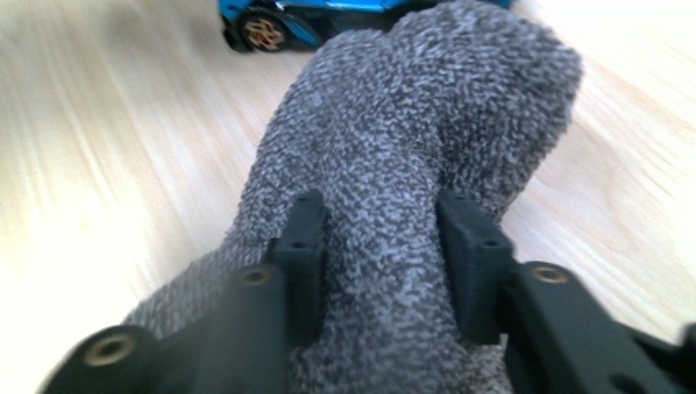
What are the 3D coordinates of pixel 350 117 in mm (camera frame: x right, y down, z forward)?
(1, -20, 90)

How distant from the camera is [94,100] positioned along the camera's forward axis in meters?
0.181

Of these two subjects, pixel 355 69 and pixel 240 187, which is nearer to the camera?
pixel 355 69

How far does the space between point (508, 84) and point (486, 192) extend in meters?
0.028

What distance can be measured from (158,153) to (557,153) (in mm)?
170

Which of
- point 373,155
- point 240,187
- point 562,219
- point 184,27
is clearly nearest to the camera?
point 373,155

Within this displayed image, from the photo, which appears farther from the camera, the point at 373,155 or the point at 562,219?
the point at 562,219

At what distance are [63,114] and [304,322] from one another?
18.7 centimetres

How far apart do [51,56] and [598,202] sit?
0.917 feet

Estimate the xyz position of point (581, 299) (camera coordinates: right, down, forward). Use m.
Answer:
(0.040, 0.017, 0.060)

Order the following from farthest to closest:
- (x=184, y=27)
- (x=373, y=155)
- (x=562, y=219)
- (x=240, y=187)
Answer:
1. (x=184, y=27)
2. (x=240, y=187)
3. (x=562, y=219)
4. (x=373, y=155)

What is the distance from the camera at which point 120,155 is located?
16.5cm

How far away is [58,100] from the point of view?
18.5cm

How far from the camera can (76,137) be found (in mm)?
173

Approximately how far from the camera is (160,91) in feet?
0.584

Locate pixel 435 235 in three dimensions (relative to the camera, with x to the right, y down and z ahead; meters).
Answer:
(0.019, 0.009, 0.078)

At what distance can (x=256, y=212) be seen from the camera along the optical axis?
0.101m

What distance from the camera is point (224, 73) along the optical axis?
0.178 m

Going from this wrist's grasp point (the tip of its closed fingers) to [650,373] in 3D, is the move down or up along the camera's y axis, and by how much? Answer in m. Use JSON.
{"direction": "down", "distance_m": 0.016}

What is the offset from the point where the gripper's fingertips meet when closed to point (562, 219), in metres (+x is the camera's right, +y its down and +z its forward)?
(0.069, 0.002, 0.016)

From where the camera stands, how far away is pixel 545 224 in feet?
0.420

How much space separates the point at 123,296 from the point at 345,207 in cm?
10.8

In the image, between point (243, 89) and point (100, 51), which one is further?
point (100, 51)

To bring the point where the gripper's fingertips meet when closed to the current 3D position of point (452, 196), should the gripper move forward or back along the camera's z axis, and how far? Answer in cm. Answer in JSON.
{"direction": "back", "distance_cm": 2.6}

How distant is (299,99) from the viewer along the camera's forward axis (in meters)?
0.102

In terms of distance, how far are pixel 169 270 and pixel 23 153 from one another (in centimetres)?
10.7

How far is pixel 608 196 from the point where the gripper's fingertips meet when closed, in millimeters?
88
